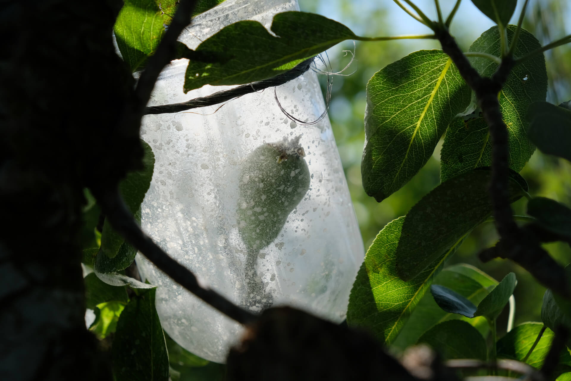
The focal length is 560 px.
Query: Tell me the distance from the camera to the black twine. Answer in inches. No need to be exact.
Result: 9
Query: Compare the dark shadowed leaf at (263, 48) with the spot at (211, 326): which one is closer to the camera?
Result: dark shadowed leaf at (263, 48)
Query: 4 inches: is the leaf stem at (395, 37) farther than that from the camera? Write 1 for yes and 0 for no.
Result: 1
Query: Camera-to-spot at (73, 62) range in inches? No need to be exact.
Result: 6
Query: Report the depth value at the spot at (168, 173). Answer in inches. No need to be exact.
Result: 11
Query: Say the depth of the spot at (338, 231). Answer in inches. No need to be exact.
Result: 12
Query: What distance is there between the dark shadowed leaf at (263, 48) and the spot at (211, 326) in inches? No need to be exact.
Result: 6
